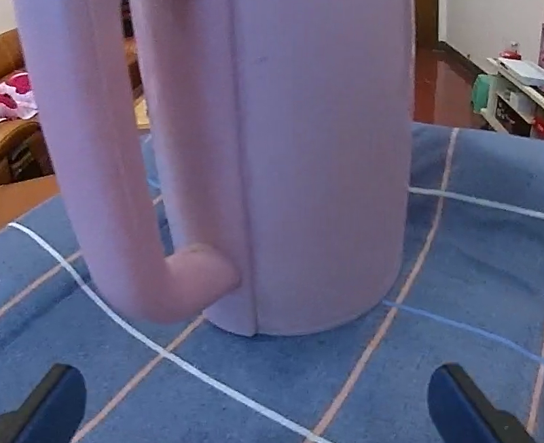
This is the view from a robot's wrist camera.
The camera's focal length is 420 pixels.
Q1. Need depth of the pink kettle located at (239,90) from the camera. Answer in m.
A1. 0.14

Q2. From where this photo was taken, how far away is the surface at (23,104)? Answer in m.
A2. 1.77

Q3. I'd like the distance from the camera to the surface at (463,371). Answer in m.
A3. 0.10

